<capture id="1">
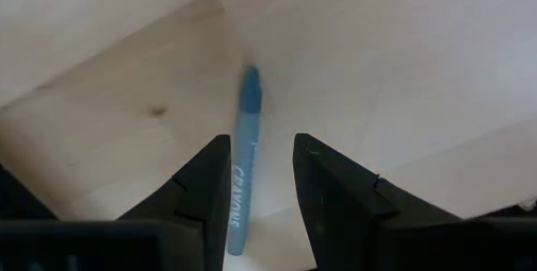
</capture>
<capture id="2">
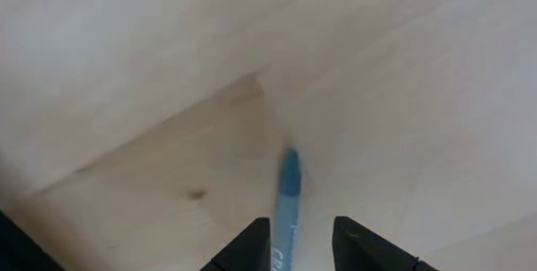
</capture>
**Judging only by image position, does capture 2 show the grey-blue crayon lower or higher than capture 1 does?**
Lower.

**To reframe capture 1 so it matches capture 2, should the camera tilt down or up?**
Up.

